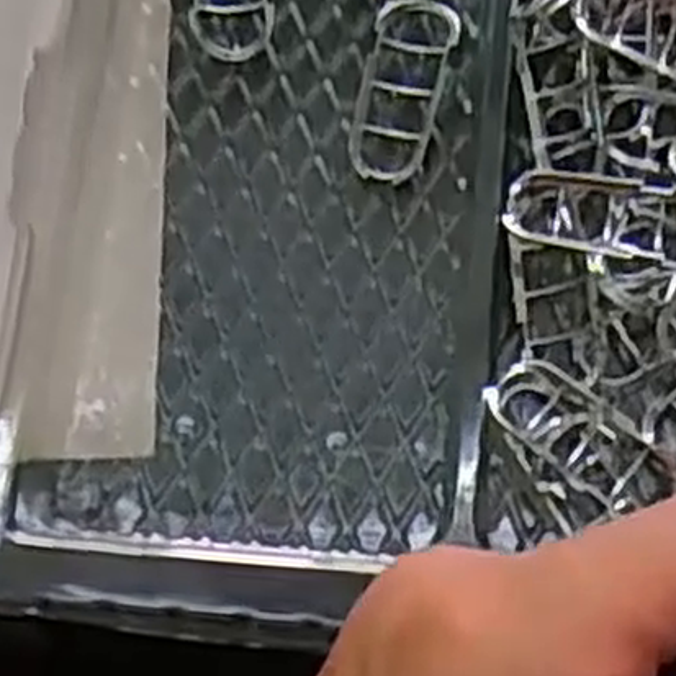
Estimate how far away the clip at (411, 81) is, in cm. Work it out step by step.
Opposite edges: (425, 0), (379, 183)
Actual size ≈ 5.1 cm
Size in the image = √((425 - 379)² + (183 - 0)²) = 189 px
Focal length ≈ 1300 px
Distance from the camera = focal length × actual size / size in the image = 1300 × 5.1 / 189 = 35.1 cm
